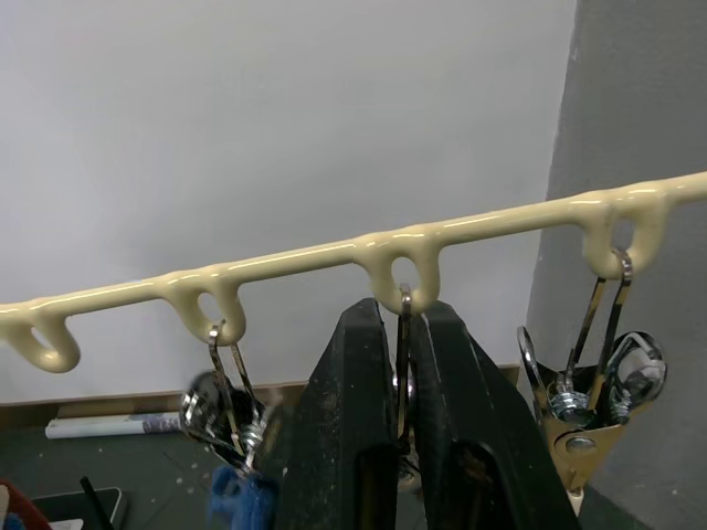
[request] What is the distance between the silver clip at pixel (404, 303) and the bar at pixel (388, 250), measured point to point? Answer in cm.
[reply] About 1.2 centimeters, straight-line.
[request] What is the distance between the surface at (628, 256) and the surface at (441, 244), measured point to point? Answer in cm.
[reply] About 4.4 centimeters, straight-line.
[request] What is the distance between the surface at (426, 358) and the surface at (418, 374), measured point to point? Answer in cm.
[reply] About 0.5 centimeters, straight-line.
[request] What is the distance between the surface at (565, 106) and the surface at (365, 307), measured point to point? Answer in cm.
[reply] About 82.6 centimeters, straight-line.
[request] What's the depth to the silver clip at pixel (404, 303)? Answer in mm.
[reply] The camera is 91 millimeters from the silver clip at pixel (404, 303).
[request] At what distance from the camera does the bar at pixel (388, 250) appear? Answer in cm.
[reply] 9.1 centimeters from the camera.
